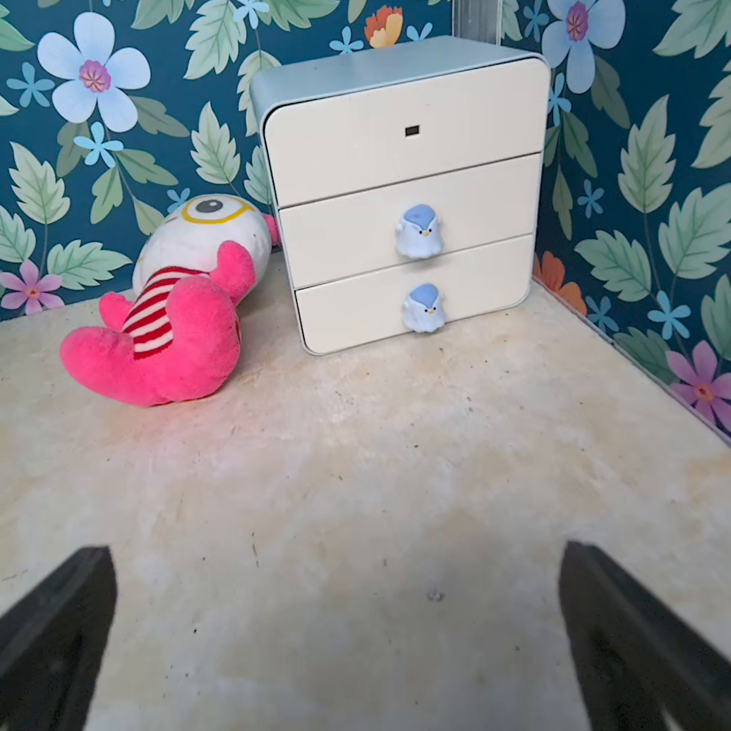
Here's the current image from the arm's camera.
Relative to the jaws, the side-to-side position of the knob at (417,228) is 6 centimetres to the right.
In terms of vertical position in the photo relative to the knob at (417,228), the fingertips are further down.
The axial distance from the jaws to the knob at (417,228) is 23 centimetres.
